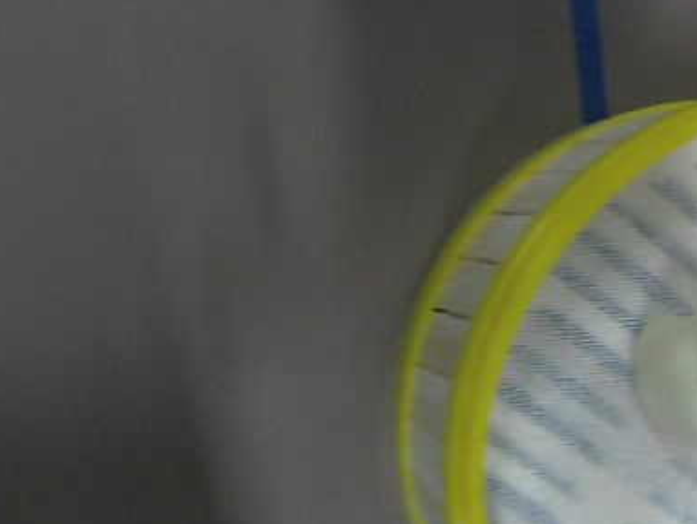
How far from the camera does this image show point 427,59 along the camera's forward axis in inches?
10.77

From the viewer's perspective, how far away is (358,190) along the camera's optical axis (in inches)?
10.66

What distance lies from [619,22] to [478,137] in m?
0.064

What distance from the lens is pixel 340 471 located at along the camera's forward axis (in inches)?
10.86

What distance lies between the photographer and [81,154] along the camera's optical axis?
0.821 ft

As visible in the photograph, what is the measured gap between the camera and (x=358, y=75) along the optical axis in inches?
10.57

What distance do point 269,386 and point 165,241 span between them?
0.183 ft

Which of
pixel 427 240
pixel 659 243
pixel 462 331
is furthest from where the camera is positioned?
pixel 427 240

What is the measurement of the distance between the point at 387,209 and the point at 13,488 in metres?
0.143

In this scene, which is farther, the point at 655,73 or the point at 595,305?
the point at 655,73

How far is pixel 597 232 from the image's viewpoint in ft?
0.786

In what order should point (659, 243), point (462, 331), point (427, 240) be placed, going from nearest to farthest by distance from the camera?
point (462, 331) < point (659, 243) < point (427, 240)

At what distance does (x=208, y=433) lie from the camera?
0.265m

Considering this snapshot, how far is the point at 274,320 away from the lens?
267 millimetres

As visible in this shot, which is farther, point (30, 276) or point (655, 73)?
point (655, 73)

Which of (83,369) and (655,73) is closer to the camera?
(83,369)

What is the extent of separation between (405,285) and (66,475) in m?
0.121

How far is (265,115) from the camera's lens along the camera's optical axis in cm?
26.2

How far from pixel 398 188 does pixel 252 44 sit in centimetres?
6.3

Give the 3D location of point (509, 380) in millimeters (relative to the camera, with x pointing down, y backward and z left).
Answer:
(34, -238, -46)

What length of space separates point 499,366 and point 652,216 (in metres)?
0.075

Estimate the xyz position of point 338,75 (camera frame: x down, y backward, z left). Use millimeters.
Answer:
(-58, -267, 3)

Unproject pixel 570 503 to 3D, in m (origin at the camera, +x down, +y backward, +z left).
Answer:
(0.070, -0.241, -0.065)
